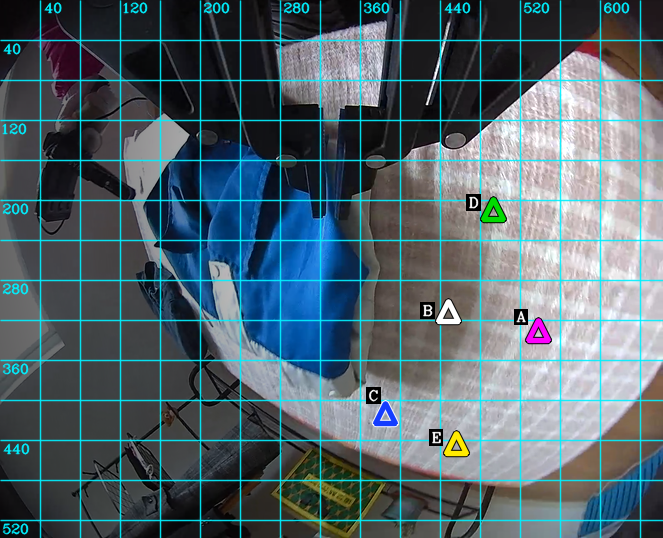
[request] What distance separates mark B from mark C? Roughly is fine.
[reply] Mark B and mark C sit about 9 in from each other.
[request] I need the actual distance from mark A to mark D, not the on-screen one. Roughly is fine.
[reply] The Euclidean distance from mark A to mark D measures 5 in.
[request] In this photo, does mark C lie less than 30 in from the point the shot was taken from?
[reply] yes
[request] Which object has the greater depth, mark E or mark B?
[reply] Between mark E and mark B, the more distant from the lens is mark E.
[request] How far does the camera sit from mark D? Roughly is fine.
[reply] The range from the camera to mark D is 7 in.
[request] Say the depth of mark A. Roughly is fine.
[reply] Mark A lies at roughly 7 in from the camera.
